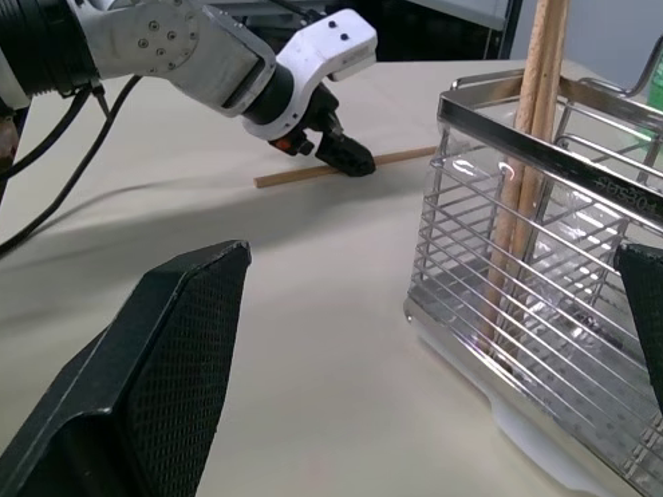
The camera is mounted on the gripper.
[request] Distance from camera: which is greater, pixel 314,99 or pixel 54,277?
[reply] Pixel 314,99
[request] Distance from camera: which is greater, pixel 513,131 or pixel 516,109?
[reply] Pixel 516,109
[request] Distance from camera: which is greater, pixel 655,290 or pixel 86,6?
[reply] Pixel 86,6
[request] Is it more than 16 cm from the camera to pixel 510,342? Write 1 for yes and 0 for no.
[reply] 1
